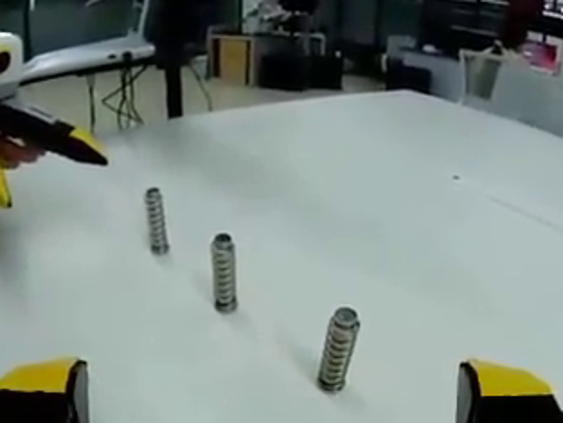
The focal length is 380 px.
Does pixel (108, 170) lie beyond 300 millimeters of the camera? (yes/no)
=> Yes.
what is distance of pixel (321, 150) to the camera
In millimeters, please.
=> Measured from the camera, pixel (321, 150) is 592 millimeters away.
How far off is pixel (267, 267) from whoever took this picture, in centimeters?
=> Seen from the camera, pixel (267, 267) lies at a depth of 31 centimeters.
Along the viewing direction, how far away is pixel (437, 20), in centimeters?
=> Seen from the camera, pixel (437, 20) lies at a depth of 423 centimeters.
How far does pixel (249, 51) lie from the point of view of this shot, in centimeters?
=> Pixel (249, 51) appears at a camera distance of 493 centimeters.
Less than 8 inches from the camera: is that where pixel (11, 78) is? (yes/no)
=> No.
